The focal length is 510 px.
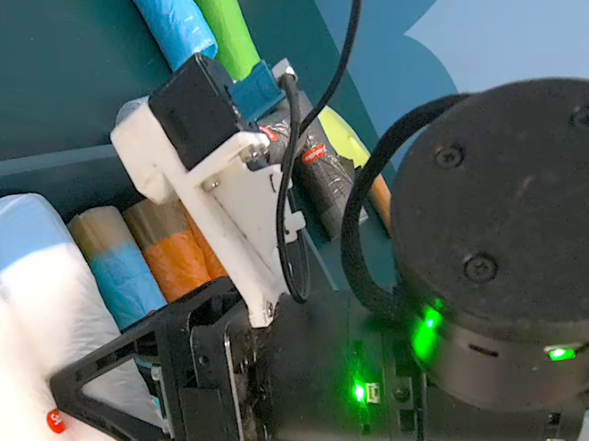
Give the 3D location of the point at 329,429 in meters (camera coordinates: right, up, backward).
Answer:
(0.012, -0.072, -0.182)

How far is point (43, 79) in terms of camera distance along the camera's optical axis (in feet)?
1.217

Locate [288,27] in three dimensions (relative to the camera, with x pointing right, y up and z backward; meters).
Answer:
(-0.014, 0.225, -0.702)

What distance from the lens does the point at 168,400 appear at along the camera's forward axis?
180 mm

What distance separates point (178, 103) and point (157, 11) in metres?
0.330

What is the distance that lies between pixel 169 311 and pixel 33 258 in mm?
79

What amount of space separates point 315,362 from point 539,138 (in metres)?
0.100

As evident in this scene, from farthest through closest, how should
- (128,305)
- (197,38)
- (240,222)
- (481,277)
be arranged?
(197,38) → (128,305) → (240,222) → (481,277)

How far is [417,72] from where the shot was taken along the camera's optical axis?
787 mm

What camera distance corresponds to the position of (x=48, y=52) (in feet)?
1.265

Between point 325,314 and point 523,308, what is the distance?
0.089 m

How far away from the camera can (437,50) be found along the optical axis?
77.0 centimetres

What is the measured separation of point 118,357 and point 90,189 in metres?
0.139

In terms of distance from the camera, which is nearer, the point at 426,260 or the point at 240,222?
the point at 426,260

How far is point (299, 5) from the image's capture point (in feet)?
2.481

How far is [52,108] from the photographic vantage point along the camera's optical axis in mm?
365

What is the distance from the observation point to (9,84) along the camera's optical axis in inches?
13.65

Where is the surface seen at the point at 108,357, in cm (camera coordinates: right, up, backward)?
(-7.6, -5.3, -19.6)

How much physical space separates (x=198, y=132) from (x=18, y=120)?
222mm

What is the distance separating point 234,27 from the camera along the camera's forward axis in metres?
0.540

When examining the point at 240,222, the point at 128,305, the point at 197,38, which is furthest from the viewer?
the point at 197,38

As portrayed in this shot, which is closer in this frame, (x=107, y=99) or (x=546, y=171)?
(x=546, y=171)
